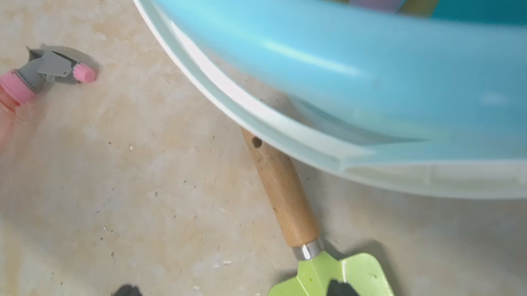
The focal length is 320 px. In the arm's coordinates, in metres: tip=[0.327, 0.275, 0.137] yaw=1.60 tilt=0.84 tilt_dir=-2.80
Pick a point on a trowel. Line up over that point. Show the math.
Trowel: at (306, 250)
Spot straight below the gripper: (295, 256)
Gap right in the picture ≈ 0.007 m
Gap up in the picture ≈ 0.004 m
Picture right, in the arm's axes = (cos(yaw), sin(yaw)) = (cos(1.60), sin(1.60)) = (-0.029, 1.000)
Picture up, in the arm's axes = (-sin(yaw), cos(yaw)) = (-1.000, -0.029)
Move = gap right × picture right + gap up × picture up = 0.007 × (-0.029, 1.000) + 0.004 × (-1.000, -0.029) = (-0.004, 0.007) m
Target = tip + move = (0.327, 0.275) + (-0.004, 0.007) = (0.323, 0.282) m
Length of the move = √((-0.004)² + 0.007²) = 0.008 m
Lined up to begin with (within 0.02 m)? 0.008 < 0.02, so yes
